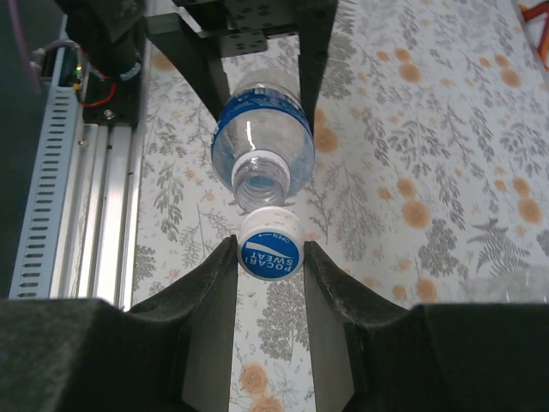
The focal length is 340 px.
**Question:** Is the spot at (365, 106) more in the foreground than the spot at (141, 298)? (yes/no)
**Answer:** no

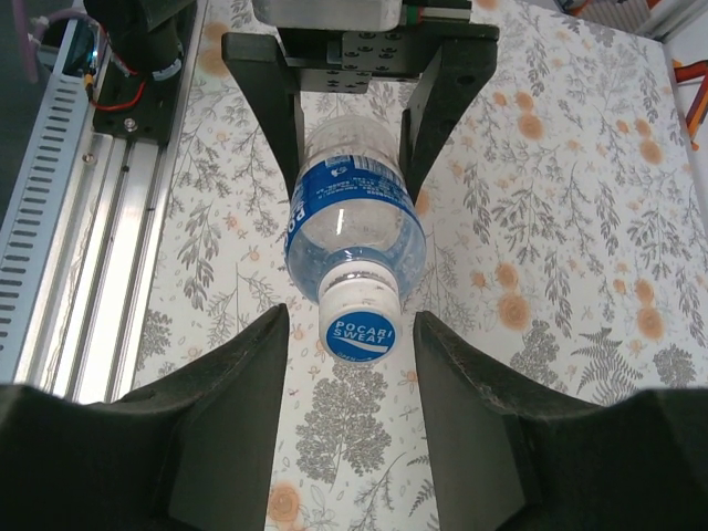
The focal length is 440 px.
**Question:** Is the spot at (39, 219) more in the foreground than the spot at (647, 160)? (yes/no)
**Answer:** yes

